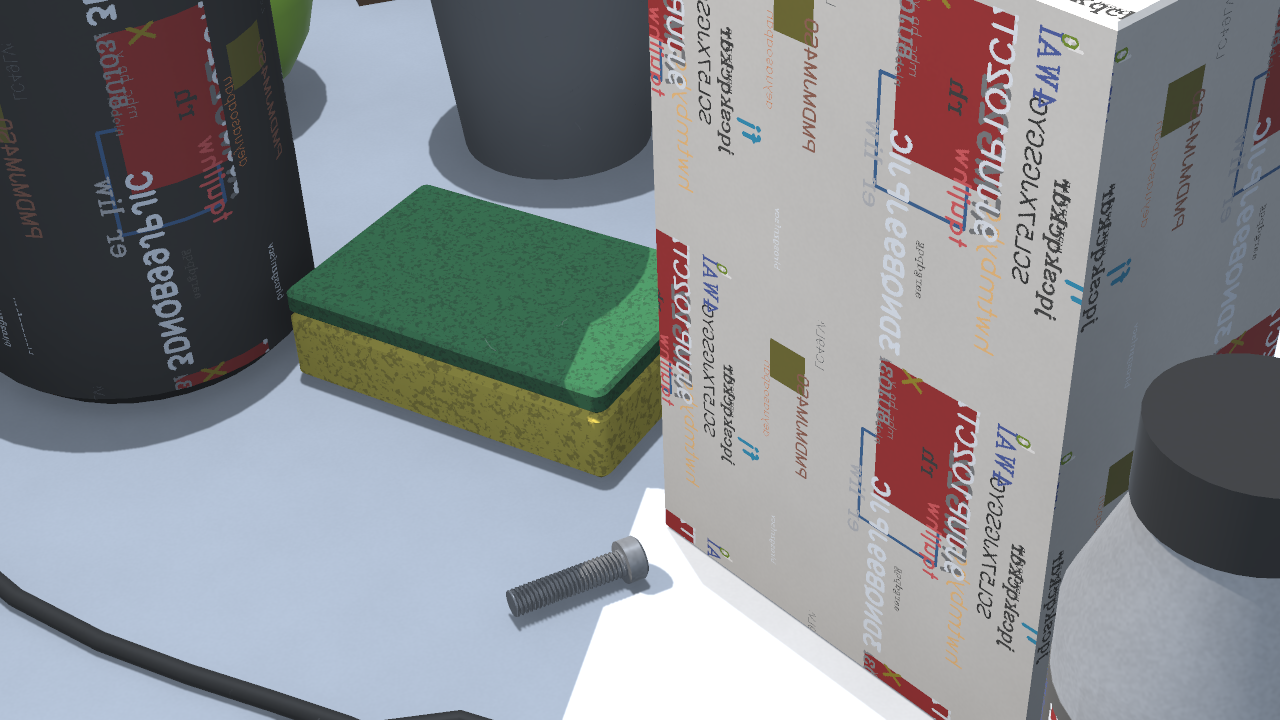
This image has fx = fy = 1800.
I want to know how far the bolt at 582,577 is from the sponge at 492,326. Measure in cm. Answer in JSON.
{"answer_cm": 6.9}

Is the sponge at 492,326 out past 26 cm from the camera? Answer in JSON.
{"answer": true}

Please tell me the depth of the spot at pixel 1079,638 as seen from the camera. Measure in cm. Answer in JSON.
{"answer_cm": 24.5}

